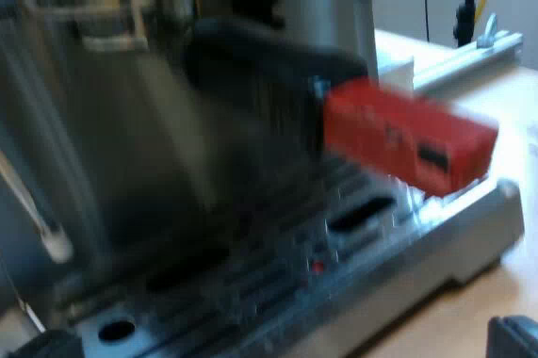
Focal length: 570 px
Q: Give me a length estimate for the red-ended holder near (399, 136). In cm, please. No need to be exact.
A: 5 cm
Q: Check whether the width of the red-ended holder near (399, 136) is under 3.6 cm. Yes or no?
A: Yes
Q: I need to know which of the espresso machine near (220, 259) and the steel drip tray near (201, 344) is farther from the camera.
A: The espresso machine
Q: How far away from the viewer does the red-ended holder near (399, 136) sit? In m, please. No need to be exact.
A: 0.15 m
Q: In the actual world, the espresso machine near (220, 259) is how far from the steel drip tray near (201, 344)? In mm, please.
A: 68 mm
